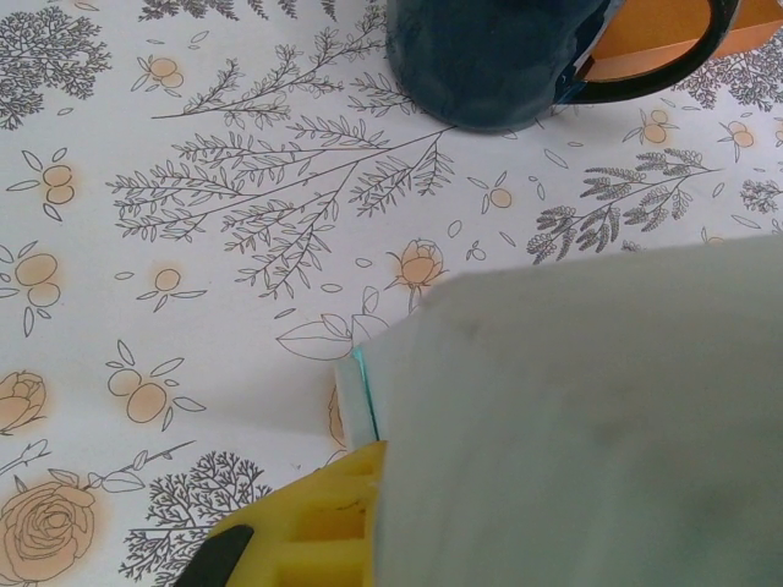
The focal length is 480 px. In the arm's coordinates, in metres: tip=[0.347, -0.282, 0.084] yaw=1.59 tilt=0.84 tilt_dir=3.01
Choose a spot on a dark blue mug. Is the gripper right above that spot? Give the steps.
Dark blue mug: at (485, 64)
Going straight down, the gripper lands at: (370, 474)
Error right in the image ~ 0.035 m
Error up in the image ~ 0.136 m
Image right, in the arm's axes = (cos(yaw), sin(yaw)) = (cos(1.59), sin(1.59)) = (-0.019, 1.000)
Image up, in the arm's axes = (-sin(yaw), cos(yaw)) = (-1.000, -0.019)
Move = error right * image right + error up * image up = 0.035 * (-0.019, 1.000) + 0.136 * (-1.000, -0.019) = (-0.137, 0.032) m
New position = tip + move = (0.347, -0.282) + (-0.137, 0.032) = (0.210, -0.250) m
Length of the move = sqrt((-0.137)**2 + 0.032**2) = 0.141 m
Lined up (within 0.02 m)? 0.141 >= 0.02, so no
